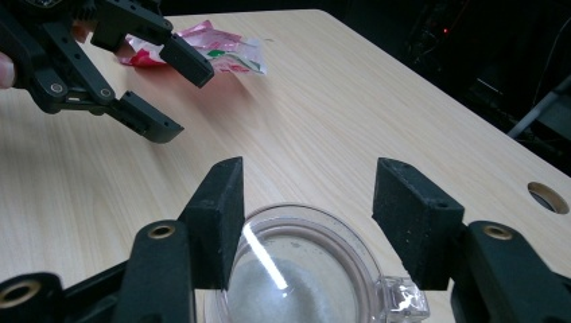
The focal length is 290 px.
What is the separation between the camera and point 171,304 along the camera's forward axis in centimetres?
4.8

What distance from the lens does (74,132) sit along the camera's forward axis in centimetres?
28.0

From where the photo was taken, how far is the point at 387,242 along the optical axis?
0.884 feet

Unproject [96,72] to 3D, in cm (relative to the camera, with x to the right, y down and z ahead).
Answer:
(-12.2, -5.8, 18.7)

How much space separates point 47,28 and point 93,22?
0.136ft

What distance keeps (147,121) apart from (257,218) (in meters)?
0.113

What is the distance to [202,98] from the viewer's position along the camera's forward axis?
0.353m

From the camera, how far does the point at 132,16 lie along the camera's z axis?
0.210 metres

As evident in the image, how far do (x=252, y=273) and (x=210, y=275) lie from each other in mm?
69

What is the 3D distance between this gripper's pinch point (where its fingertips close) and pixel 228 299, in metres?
0.065

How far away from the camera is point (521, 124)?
1.388 metres

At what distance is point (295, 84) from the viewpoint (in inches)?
16.61

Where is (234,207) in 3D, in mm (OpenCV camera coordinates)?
(-15, 14, 87)

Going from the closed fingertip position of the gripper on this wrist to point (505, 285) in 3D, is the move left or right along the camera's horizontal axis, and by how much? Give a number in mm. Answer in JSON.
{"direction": "right", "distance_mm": 29}

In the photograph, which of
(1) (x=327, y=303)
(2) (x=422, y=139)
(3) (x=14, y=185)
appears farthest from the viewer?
(2) (x=422, y=139)

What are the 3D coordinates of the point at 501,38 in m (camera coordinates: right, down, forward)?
(1.000, -0.568, 1.340)

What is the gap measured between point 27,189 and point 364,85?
0.429 m

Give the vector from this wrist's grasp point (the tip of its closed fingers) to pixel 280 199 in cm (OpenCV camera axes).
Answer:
(-1.3, 3.0, 16.4)

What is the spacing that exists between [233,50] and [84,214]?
0.224 meters

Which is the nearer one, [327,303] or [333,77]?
[327,303]

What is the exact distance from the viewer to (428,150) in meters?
0.382

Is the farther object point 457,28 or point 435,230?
point 457,28

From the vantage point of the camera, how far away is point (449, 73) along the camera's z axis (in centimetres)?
171.5

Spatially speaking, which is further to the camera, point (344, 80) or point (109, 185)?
point (344, 80)

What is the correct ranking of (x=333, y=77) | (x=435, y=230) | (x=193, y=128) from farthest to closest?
(x=333, y=77) > (x=193, y=128) > (x=435, y=230)

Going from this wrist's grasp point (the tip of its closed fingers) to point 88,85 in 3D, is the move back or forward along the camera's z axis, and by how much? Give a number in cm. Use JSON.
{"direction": "forward", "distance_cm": 6.8}
